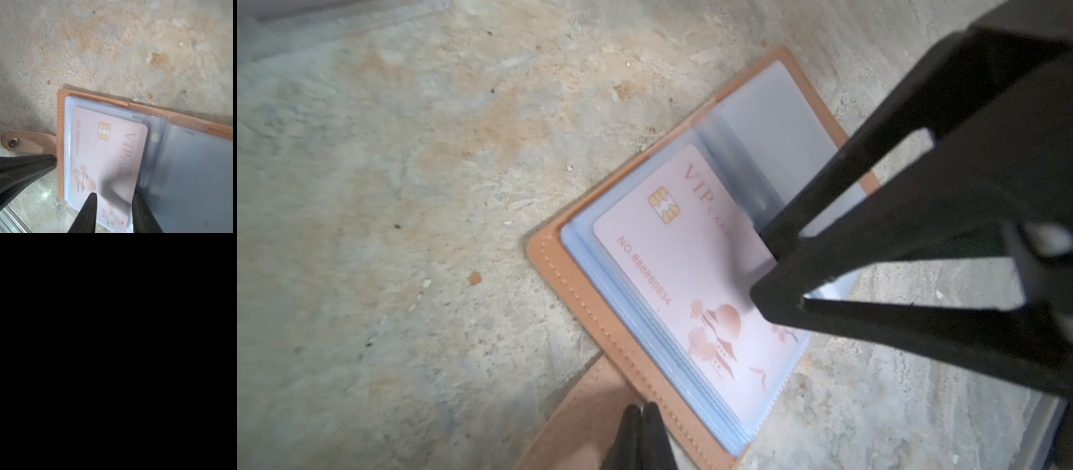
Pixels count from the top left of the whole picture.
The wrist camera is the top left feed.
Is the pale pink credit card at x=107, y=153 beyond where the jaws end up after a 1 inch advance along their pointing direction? no
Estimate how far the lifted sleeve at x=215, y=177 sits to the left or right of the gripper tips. right by 2.2 inches
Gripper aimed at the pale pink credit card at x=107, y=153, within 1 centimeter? no
